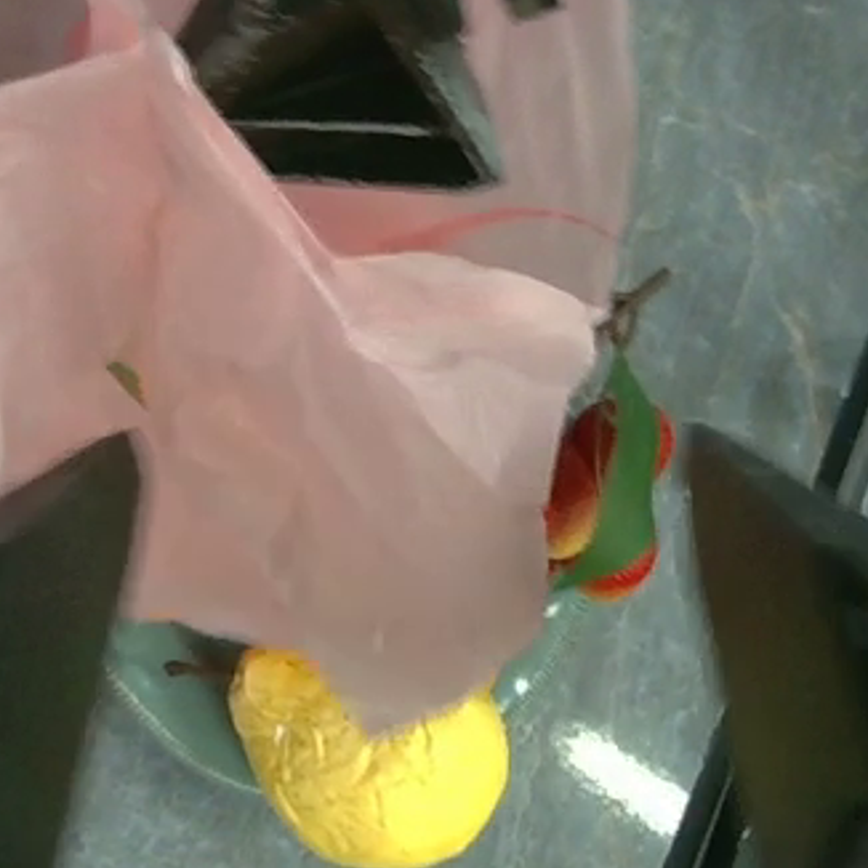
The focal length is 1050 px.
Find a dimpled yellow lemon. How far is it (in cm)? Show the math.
Location: (395, 800)
Edges: (243, 745), (499, 797)
Size in the image = sqrt((499 - 243)^2 + (797 - 745)^2) = 261 px
Actual size ≈ 7.9 cm
Distance from the camera = focal length * actual size / size in the image = 1050 * 7.9 / 261 = 31.8 cm
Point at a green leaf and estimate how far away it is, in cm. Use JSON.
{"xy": [627, 533], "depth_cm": 32.8}
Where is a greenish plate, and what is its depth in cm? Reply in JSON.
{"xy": [182, 706], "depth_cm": 33.2}
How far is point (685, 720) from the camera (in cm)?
46.2
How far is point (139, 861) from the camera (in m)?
0.338
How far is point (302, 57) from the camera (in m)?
0.173
